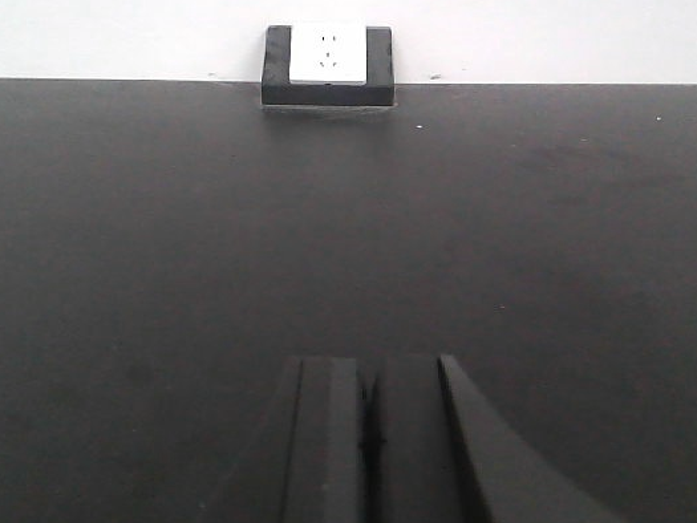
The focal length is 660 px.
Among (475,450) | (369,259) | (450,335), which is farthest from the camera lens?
(369,259)

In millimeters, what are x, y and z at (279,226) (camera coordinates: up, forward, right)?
(26, 490, -51)

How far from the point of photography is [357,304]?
40.6 centimetres

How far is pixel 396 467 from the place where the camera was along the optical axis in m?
0.089

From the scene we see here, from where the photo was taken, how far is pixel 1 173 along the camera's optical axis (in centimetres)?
56.9

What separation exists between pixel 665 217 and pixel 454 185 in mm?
165

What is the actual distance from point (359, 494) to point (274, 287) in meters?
0.345

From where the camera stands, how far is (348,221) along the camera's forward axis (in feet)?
1.632

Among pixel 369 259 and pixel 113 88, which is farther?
pixel 113 88

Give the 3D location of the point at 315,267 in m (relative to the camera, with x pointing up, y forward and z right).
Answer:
(-0.004, 0.443, -0.022)

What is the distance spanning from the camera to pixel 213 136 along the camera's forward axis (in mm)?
646

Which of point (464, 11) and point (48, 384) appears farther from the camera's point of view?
point (464, 11)

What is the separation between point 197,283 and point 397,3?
474 millimetres

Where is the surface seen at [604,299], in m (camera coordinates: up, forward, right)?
(-0.024, 0.410, 0.161)

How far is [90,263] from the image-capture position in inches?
17.60

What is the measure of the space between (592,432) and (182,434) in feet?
0.642

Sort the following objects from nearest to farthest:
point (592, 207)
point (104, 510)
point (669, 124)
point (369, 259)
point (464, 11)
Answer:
point (104, 510)
point (369, 259)
point (592, 207)
point (669, 124)
point (464, 11)

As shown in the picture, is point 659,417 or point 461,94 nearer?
point 659,417

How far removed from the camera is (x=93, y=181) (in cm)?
55.8

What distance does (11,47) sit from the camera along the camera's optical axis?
2.565ft

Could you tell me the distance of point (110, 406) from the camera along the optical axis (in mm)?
335

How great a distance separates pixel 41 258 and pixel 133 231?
0.062m

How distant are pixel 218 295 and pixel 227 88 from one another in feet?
1.413
